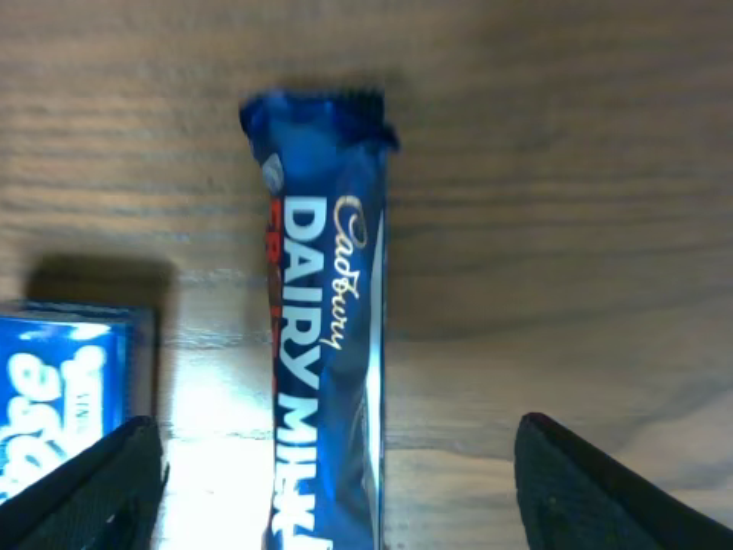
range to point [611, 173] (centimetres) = 13
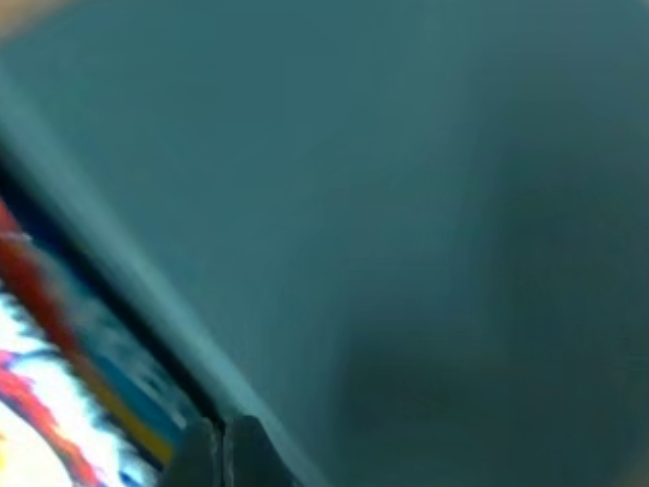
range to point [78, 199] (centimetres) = 16
